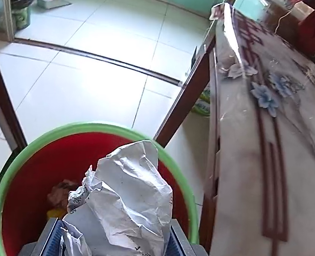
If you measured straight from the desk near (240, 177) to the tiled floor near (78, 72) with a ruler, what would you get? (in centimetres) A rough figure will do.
122 centimetres
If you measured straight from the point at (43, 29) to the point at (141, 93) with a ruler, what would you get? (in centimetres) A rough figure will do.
91 centimetres
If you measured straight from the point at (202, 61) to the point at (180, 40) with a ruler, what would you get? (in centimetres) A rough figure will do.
126 centimetres
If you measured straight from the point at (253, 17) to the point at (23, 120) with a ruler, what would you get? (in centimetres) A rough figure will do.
128 centimetres
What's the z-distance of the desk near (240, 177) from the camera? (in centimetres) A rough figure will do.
24 centimetres
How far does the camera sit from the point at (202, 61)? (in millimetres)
693 millimetres
